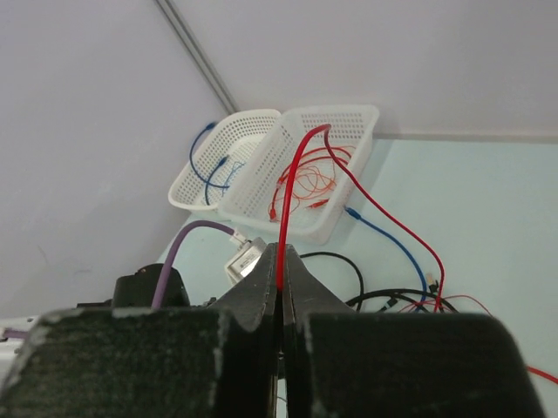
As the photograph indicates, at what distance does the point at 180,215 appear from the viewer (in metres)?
0.974

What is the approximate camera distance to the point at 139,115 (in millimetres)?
831

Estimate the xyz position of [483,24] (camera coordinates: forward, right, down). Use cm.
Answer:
(54.2, 32.3, -30.0)

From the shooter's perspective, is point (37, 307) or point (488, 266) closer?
point (488, 266)

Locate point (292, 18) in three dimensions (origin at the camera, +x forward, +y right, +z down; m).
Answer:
(0.696, 0.020, -0.396)

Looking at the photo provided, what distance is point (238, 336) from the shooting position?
41mm

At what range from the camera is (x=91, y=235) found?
787 mm

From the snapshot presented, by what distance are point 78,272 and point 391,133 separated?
0.800 metres

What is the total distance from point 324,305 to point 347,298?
0.539 metres

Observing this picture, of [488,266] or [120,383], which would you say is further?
[488,266]

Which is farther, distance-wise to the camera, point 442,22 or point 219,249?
point 219,249

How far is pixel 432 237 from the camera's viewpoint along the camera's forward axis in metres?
0.596

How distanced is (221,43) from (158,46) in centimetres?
15.5

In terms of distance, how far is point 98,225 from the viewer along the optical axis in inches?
31.33

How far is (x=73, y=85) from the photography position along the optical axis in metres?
0.708

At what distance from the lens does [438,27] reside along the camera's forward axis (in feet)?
1.888

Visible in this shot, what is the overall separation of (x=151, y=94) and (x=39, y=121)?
0.260m

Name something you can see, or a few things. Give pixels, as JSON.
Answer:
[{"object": "red wire", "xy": [287, 210]}]
